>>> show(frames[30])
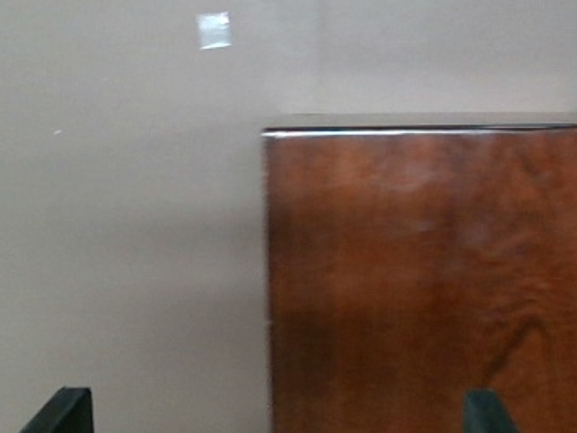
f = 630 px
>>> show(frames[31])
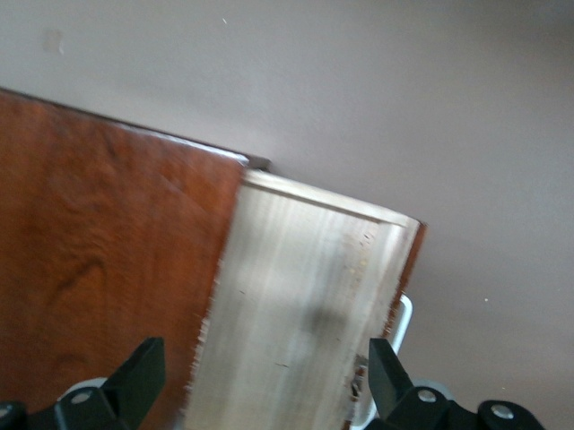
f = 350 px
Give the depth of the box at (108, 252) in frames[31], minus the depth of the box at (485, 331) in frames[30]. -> -86 millimeters.
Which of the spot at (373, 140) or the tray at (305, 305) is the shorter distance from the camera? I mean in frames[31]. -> The tray at (305, 305).
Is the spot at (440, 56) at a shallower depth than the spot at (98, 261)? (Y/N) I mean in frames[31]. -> N.
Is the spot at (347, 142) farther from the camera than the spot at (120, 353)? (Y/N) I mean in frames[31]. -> Y.
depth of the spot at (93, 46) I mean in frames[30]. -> Approx. 552 millimeters.
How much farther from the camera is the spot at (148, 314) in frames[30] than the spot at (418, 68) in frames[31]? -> 135 millimeters.
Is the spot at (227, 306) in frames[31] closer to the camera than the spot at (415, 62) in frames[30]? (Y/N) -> Y.
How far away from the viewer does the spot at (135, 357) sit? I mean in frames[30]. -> Approx. 604 millimeters.
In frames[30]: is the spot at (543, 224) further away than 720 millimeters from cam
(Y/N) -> N.
